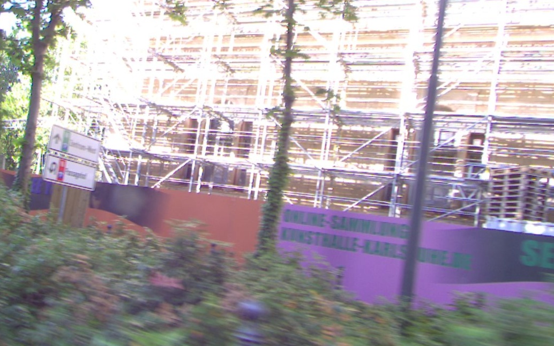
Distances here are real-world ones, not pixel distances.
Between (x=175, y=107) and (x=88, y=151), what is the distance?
38.4 feet

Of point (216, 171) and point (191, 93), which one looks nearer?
point (216, 171)

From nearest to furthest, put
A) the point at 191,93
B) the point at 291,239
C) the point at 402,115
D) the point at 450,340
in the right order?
the point at 450,340 → the point at 291,239 → the point at 402,115 → the point at 191,93

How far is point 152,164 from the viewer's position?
79.7 ft

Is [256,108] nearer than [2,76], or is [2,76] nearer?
[2,76]

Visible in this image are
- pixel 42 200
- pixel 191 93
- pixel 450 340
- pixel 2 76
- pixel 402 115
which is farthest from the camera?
pixel 191 93

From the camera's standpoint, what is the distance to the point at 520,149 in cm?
1978

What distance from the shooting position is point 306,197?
71.6ft

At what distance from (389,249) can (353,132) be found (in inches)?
511

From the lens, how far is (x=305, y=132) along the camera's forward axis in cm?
2224

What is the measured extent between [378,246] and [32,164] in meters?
7.52

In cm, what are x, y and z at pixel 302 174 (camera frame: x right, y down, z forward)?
(95, 8, 2155)

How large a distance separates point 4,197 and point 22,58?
860cm

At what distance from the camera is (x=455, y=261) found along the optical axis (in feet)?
28.3

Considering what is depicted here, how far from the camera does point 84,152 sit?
10366 mm

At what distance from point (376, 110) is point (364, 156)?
9.46ft

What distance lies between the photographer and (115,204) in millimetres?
11158

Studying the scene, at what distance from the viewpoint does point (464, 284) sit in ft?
28.0

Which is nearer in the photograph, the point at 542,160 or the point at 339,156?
the point at 542,160

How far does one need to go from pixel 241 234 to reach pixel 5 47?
22.3ft

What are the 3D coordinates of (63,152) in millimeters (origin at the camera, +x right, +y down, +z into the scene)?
(-4135, -393, 9789)

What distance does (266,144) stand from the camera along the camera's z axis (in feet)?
74.3

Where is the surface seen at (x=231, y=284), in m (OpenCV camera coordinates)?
(-0.39, 0.89, 4.38)
